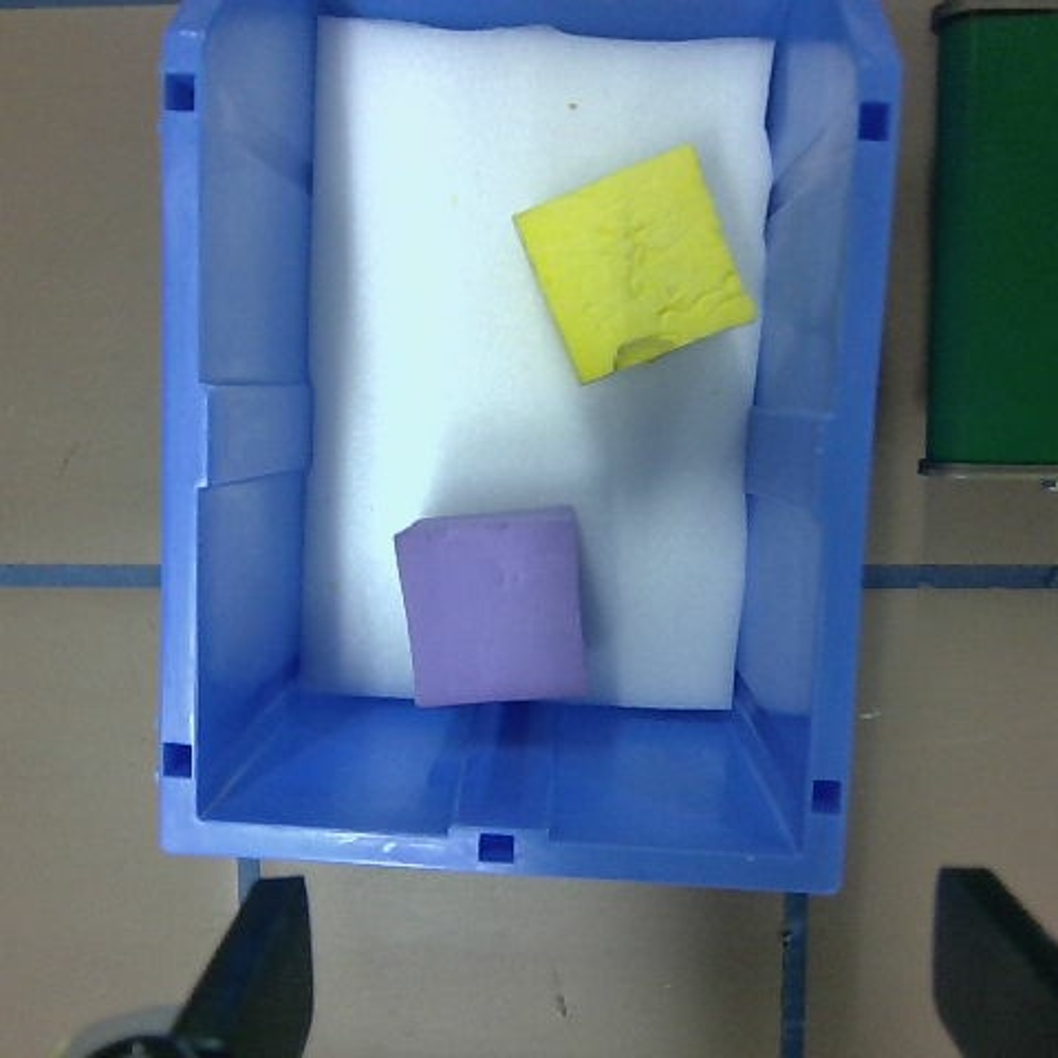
The purple block @ <490, 607> width?
58 mm
Can you tell how far the yellow block @ <633, 263> is from the camera?
326 mm
camera to the purple block @ <490, 607> distance pls
340 mm
Would the yellow block @ <633, 263> go between two walls 27 mm apart?
no
